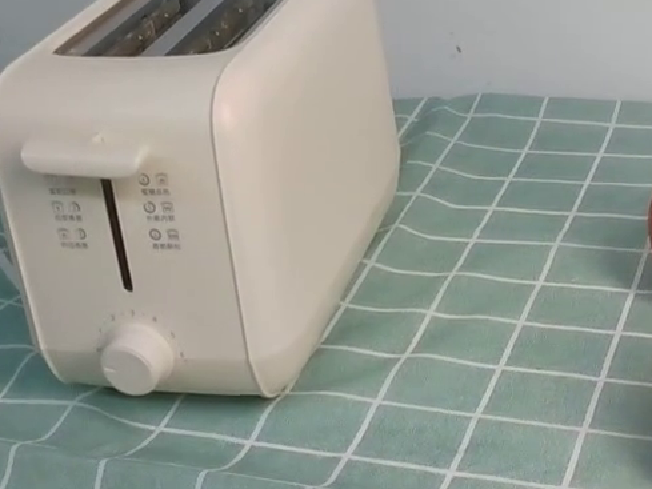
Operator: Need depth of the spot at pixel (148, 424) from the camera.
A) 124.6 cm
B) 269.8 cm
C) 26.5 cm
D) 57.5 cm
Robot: D
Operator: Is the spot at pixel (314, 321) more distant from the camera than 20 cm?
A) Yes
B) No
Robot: A
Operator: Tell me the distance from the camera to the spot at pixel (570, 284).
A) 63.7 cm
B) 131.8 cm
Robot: A
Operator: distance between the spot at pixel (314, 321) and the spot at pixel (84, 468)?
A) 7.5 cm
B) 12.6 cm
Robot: B
